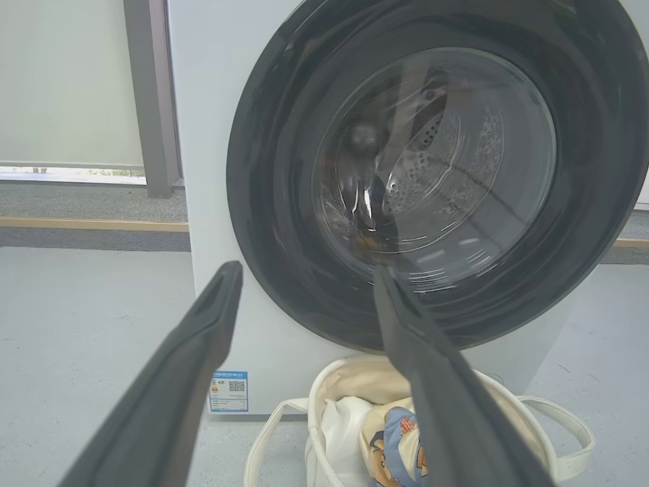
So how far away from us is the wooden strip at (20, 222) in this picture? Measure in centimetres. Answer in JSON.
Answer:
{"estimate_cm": 105.8}
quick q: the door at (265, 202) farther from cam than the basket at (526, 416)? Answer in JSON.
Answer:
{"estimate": false}
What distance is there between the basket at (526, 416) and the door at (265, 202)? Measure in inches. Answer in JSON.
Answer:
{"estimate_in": 17.3}
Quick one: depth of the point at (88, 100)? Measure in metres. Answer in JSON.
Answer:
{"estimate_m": 1.070}
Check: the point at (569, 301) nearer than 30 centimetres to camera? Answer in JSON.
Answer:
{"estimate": false}
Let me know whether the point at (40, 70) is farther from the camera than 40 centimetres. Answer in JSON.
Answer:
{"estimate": true}
